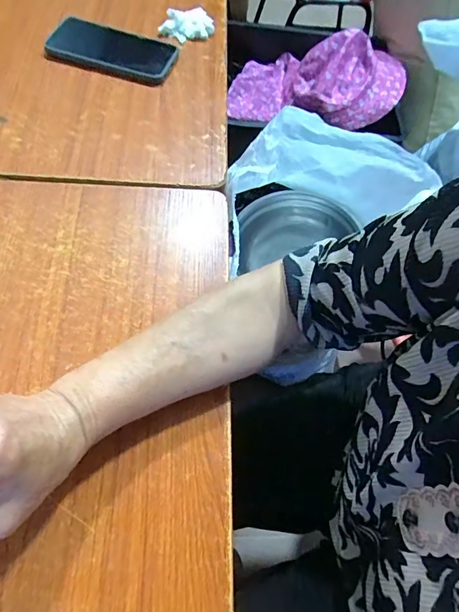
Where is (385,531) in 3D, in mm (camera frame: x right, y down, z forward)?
(113, 163, 300)

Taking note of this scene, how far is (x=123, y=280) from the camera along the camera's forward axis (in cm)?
40.7

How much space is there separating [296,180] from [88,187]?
338 mm

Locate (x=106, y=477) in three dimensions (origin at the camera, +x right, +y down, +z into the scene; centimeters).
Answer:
(-9.6, 13.4, 32.5)

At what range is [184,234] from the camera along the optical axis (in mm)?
439

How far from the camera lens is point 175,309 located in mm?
399

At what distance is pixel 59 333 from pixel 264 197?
1.314 feet

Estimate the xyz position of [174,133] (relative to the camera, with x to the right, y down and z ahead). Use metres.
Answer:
(-0.068, -0.210, 0.506)

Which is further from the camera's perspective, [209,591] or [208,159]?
[208,159]

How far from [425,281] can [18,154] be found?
0.45 metres

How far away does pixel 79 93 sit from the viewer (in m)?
0.53

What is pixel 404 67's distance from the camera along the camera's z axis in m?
1.10

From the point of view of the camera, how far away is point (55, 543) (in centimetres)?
30.3

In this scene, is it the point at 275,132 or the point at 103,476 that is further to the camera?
the point at 275,132

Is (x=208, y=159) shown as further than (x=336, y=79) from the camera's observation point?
No

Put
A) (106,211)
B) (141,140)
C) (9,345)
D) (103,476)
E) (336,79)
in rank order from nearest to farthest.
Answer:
(103,476)
(9,345)
(106,211)
(141,140)
(336,79)

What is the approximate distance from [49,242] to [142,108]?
22.7 centimetres

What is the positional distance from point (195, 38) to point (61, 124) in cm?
25.3

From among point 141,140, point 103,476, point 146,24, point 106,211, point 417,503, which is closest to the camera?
point 417,503

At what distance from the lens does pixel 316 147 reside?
1.885ft

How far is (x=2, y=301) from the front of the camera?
0.39m

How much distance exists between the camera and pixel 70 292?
0.40 metres

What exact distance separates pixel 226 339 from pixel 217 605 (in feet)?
0.62
